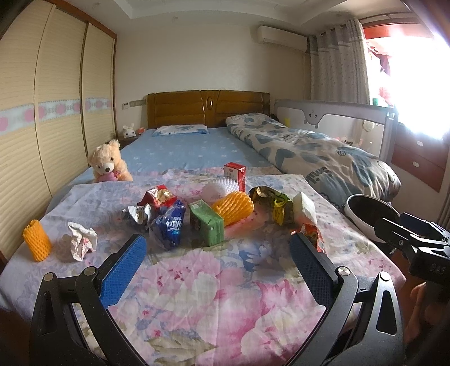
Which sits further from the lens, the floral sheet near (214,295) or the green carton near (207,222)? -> The green carton is deeper.
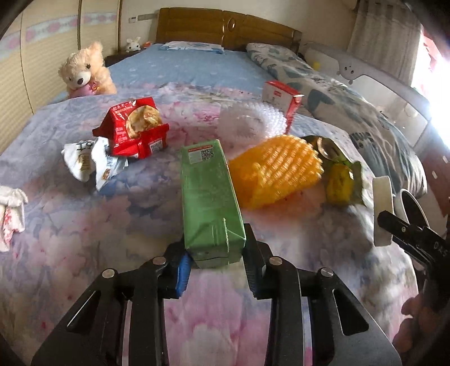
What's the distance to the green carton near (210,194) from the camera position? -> The depth is 10.4 cm.
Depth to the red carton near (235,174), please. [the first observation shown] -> Somewhere near 41.7 cm.
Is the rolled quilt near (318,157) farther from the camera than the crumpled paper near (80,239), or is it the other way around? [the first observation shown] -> The rolled quilt lies farther out.
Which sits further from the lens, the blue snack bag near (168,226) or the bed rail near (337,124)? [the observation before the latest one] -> Farther: the bed rail
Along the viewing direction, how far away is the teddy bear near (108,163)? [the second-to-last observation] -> Roughly 54.7 cm from the viewpoint.
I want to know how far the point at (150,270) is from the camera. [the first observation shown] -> 23.5 cm, roughly.
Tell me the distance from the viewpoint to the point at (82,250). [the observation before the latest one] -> Looks like 22.8 cm.
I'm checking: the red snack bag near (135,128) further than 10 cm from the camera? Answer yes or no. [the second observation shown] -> Yes.
